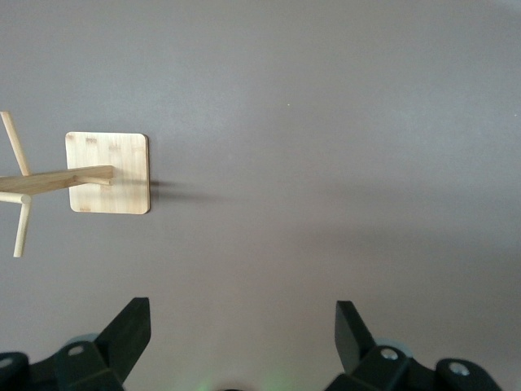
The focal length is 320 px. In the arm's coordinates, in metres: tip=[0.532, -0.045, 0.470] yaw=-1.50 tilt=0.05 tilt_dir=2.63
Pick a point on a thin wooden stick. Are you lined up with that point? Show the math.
Thin wooden stick: at (6, 116)
Spot straight below the gripper: (264, 199)
Error right in the image ≈ -0.316 m
Error up in the image ≈ 0.141 m
Image right, in the arm's axes = (cos(yaw), sin(yaw)) = (cos(-1.50), sin(-1.50)) = (0.071, -0.997)
Image up, in the arm's axes = (-sin(yaw), cos(yaw)) = (0.997, 0.071)
Move = error right · image right + error up · image up = -0.316 · (0.071, -0.997) + 0.141 · (0.997, 0.071) = (0.118, 0.325) m
New position = tip + move = (0.532, -0.045) + (0.118, 0.325) = (0.650, 0.280) m
Length of the move = √(0.118² + 0.325²) = 0.346 m
Lined up (within 0.02 m)? 0.346 ≥ 0.02, so no
